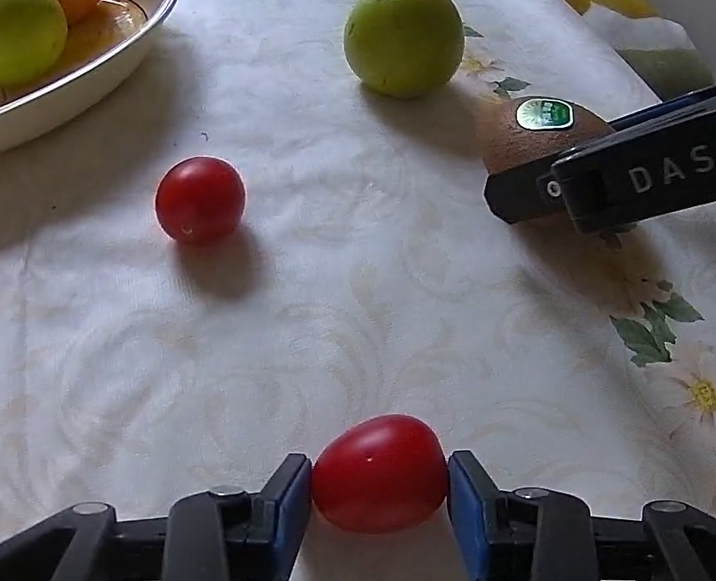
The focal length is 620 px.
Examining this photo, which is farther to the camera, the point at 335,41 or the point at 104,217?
the point at 335,41

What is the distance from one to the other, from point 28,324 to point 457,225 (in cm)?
15.5

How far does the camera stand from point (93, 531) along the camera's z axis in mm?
86

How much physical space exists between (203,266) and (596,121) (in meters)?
0.15

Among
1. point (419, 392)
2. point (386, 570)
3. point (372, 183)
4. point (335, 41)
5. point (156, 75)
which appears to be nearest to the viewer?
point (386, 570)

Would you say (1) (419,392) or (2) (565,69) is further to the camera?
(2) (565,69)

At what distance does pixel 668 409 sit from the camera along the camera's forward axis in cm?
18.1

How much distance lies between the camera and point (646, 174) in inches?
5.65

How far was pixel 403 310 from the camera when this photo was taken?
201mm

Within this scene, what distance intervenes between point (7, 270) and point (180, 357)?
81mm

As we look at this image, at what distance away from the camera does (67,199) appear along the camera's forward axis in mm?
225

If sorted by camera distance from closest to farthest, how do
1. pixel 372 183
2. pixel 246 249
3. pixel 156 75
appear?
pixel 246 249
pixel 372 183
pixel 156 75

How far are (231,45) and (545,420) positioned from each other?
0.24 metres

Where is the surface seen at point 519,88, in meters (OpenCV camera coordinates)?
(0.078, -0.100, 0.287)

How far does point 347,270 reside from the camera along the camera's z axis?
21.0cm

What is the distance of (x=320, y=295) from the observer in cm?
20.3

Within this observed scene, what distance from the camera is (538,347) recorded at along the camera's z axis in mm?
195

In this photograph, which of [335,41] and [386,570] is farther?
[335,41]

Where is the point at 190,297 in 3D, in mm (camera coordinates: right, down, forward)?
(-55, 2, 199)

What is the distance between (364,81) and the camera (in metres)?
0.27

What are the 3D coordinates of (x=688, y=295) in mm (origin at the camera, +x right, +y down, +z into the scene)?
(123, 1, 209)

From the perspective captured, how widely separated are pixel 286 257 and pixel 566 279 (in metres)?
0.10

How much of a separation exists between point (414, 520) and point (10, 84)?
26.0cm
